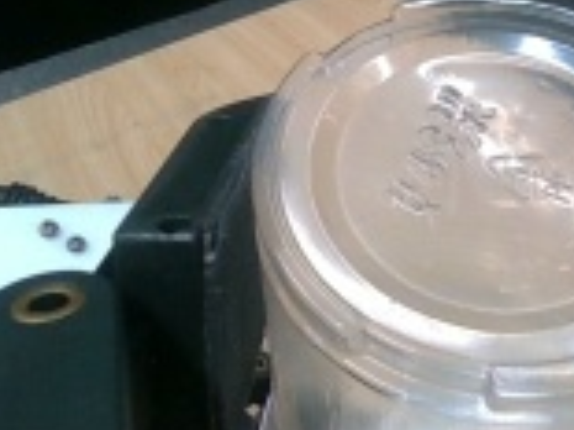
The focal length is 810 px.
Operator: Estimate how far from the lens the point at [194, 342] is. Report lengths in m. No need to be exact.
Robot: 0.08
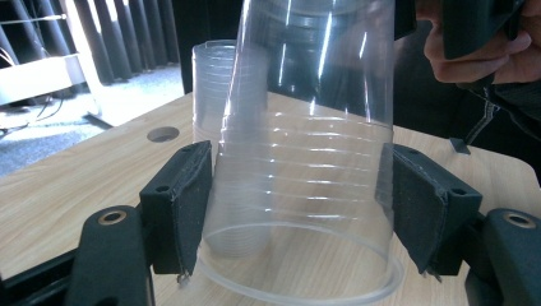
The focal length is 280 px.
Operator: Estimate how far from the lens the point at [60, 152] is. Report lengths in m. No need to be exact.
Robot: 0.40
